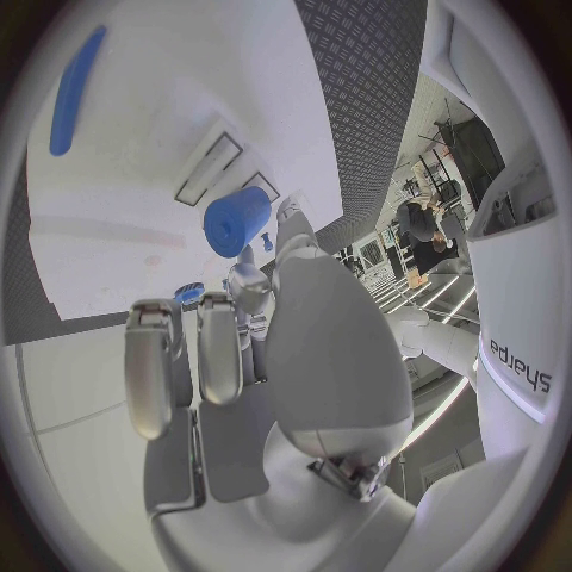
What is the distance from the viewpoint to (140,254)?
0.136 meters

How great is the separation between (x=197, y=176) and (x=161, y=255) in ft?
0.365

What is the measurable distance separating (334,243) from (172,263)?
1.391 ft

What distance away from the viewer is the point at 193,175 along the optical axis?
0.090m

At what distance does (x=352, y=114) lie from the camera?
0.106m

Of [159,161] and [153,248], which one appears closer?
[159,161]

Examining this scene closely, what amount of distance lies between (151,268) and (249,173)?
0.164m

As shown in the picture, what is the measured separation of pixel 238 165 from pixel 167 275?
0.610ft

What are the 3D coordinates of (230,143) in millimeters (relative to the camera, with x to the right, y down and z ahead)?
(-31, -70, 83)

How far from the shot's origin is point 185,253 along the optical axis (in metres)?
0.183

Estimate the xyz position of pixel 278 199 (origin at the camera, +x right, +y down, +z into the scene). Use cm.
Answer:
(-0.2, -7.6, 17.1)

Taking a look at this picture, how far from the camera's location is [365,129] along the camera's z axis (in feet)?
0.408

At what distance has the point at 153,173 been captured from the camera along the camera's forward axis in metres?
0.080

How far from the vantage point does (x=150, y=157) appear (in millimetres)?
71

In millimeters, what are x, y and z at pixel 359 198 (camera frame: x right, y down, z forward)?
(148, -131, 266)

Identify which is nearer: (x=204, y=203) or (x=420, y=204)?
(x=204, y=203)

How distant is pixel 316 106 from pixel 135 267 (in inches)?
8.93

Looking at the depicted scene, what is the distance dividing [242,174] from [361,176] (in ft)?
0.623

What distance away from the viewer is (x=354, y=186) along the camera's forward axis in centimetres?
22.2

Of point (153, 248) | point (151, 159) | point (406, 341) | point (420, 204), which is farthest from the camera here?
point (420, 204)

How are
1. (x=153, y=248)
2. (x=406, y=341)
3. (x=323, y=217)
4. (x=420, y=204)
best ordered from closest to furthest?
(x=153, y=248), (x=323, y=217), (x=406, y=341), (x=420, y=204)

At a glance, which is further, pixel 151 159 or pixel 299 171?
pixel 299 171

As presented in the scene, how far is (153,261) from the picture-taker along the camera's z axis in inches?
6.25
